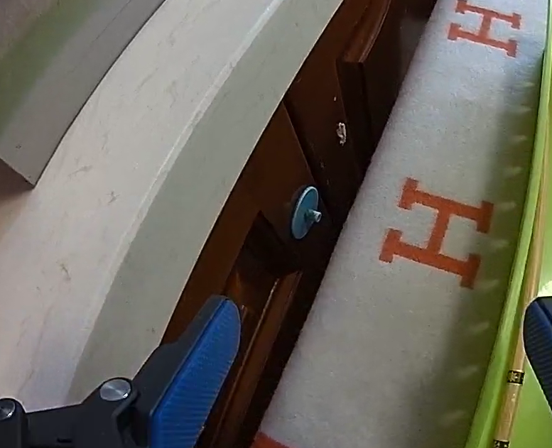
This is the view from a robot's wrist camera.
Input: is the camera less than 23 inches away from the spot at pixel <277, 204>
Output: yes
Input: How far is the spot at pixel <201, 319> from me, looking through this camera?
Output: 4.2 inches from the camera.
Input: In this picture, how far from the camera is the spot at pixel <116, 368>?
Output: Estimated at 4.9 inches.
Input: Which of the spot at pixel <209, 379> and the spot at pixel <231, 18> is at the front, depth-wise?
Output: The spot at pixel <209, 379> is closest.
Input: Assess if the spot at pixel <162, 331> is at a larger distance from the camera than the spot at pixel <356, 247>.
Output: no
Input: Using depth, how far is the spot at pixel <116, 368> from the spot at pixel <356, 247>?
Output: My estimate is 4.8 inches.
